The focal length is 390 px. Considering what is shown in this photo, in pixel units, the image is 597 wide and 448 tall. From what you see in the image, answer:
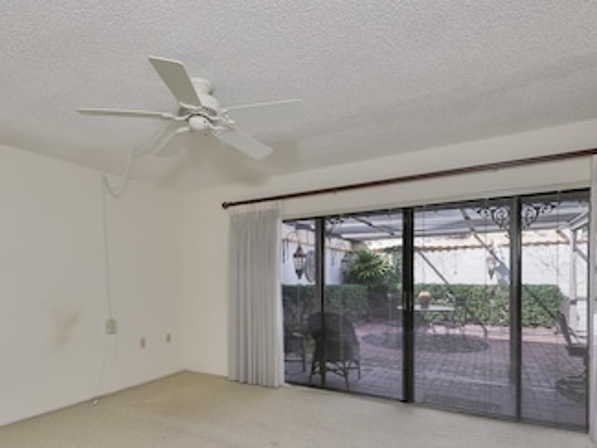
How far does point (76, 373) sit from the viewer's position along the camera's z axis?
332 cm

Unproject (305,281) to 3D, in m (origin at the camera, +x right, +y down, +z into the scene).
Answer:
(0.04, 0.67, 4.20)

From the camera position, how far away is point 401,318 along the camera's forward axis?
3.63m

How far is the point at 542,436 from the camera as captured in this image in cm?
285

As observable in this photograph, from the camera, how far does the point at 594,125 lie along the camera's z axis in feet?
10.5

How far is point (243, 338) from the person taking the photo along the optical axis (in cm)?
417

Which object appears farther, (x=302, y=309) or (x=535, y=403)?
(x=302, y=309)

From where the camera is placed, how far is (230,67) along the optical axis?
2174 millimetres

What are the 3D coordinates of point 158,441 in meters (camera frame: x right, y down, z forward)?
(-1.03, 1.60, 2.54)

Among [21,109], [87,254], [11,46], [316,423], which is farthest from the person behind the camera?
[87,254]

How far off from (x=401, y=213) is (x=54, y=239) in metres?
3.18

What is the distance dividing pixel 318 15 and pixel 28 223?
9.43 ft

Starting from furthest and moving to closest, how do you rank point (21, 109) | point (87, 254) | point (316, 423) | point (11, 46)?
point (87, 254) → point (316, 423) → point (21, 109) → point (11, 46)

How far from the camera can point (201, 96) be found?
6.94 feet

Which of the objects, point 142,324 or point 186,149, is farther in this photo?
point 142,324

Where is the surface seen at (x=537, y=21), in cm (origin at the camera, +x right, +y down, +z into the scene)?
(104, -87, 203)

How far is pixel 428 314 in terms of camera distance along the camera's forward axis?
3567 mm

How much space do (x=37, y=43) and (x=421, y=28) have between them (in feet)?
5.91

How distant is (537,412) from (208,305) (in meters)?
3.39

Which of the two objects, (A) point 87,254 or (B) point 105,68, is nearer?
(B) point 105,68

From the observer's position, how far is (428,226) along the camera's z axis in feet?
12.1

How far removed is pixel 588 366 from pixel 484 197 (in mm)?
1461

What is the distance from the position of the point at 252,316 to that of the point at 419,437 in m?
2.04
